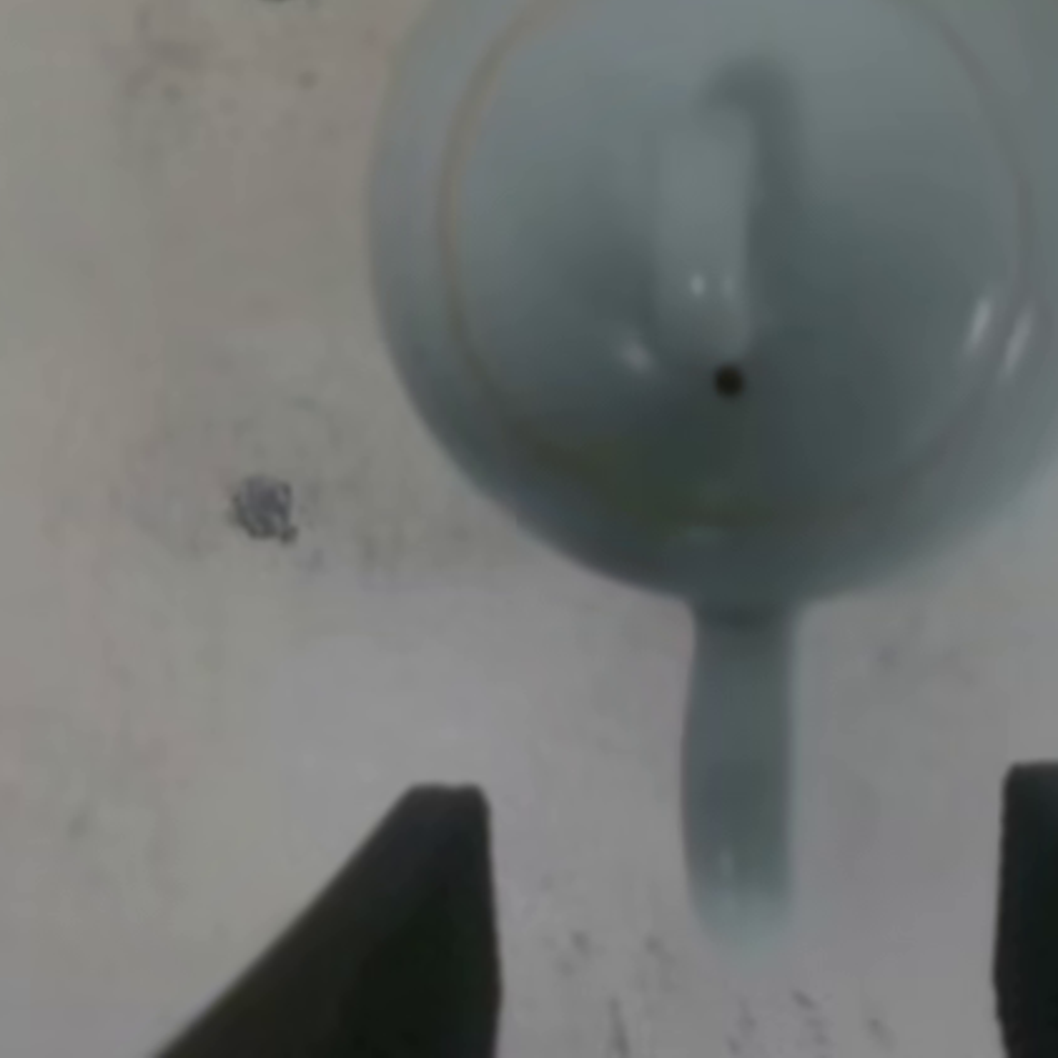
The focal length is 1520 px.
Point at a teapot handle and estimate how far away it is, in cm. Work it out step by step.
Position in the image: (740, 695)
Edge pixels: (736, 938), (739, 613)
Apparent size = √((739 − 736)² + (938 − 613)²) = 325 px
Physical size ≈ 4.6 cm
Depth = focal length × physical size ÷ apparent size = 1520 × 4.6 ÷ 325 = 21.5 cm
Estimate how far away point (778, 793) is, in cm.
20.5
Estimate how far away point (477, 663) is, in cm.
20.6
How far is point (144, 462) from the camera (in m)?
0.21
